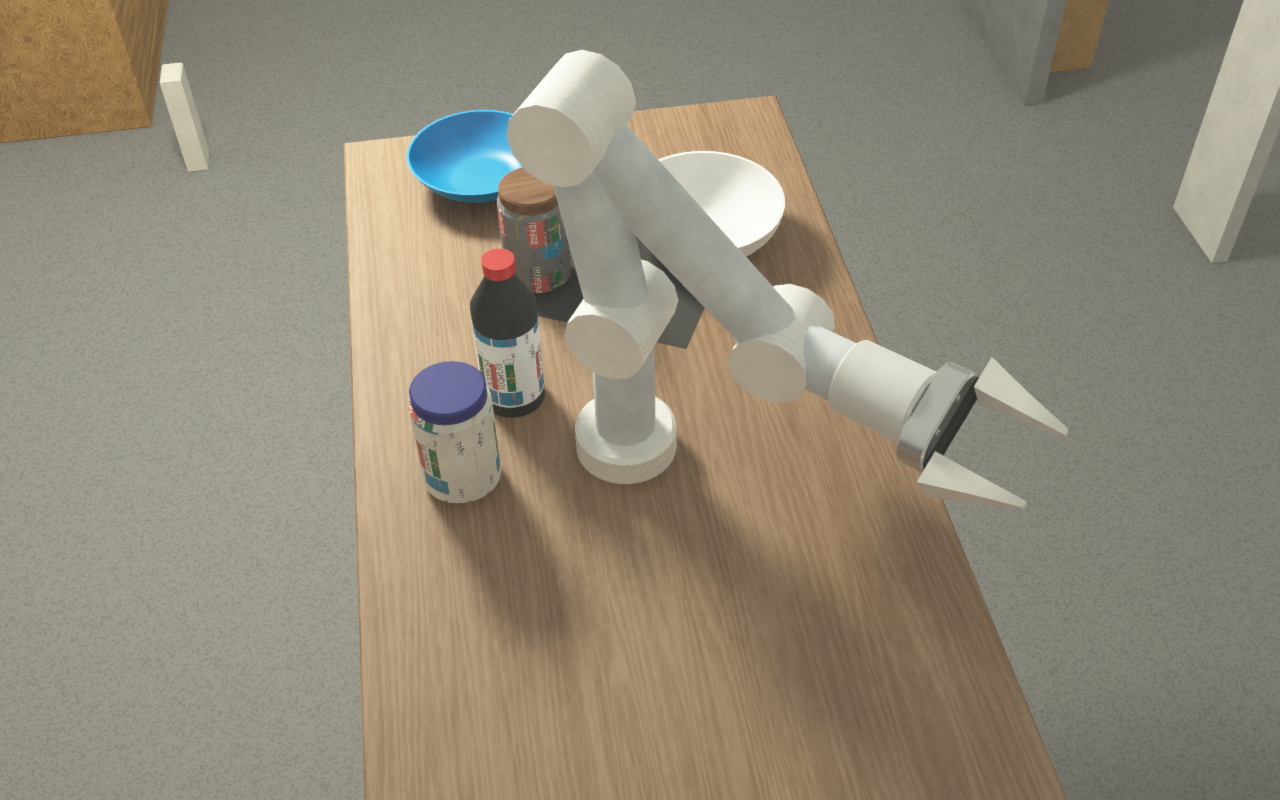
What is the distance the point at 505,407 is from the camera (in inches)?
52.57

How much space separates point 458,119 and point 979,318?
1.408 meters

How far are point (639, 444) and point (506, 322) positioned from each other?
0.167m

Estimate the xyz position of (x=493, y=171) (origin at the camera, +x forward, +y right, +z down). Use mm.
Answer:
(1612, -173, -270)

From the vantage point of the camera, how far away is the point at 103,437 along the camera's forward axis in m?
2.526

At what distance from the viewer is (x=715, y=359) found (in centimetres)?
139.7

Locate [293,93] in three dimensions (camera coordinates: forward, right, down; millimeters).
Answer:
(3282, -833, -737)

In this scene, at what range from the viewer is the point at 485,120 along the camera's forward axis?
1635 mm

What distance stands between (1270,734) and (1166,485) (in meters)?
0.491

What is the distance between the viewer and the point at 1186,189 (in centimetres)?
286.5

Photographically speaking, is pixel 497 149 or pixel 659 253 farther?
pixel 497 149

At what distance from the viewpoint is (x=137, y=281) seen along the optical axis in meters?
2.823

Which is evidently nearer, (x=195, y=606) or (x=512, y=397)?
(x=512, y=397)

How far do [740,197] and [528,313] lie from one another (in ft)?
1.283

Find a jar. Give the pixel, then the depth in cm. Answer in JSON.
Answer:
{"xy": [533, 231], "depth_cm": 139.9}

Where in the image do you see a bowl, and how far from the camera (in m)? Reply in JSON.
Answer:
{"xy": [463, 155], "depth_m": 1.631}

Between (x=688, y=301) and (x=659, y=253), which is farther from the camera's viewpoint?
(x=688, y=301)

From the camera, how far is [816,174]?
303.4 cm

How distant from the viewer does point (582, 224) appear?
42.95 inches
